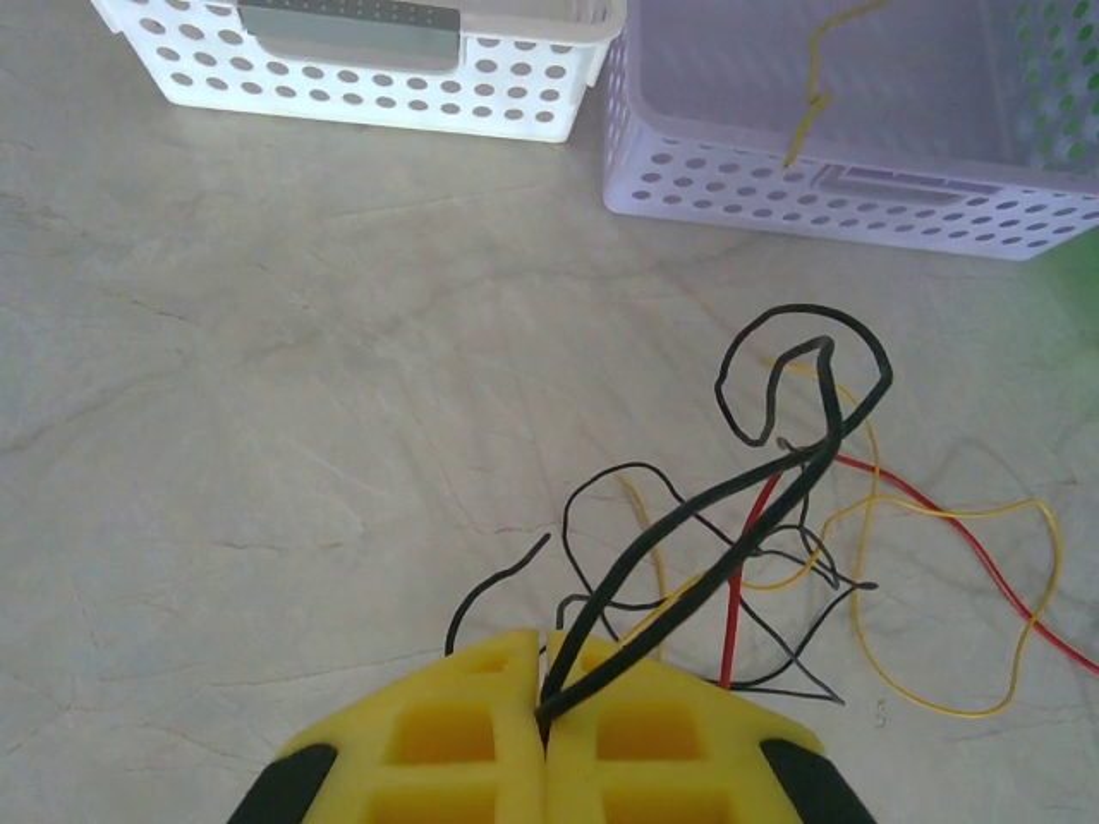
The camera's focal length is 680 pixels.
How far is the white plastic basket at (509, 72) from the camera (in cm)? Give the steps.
Real size ≈ 19.4 cm
Opposite edges: (148, 70), (600, 70)
Apparent size = 600 − 148 = 452 px
Depth = focal length × real size ÷ apparent size = 680 × 19.4 ÷ 452 = 29.2 cm
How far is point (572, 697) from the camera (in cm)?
7.1
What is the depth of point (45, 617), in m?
0.26
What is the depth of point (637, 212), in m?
0.33
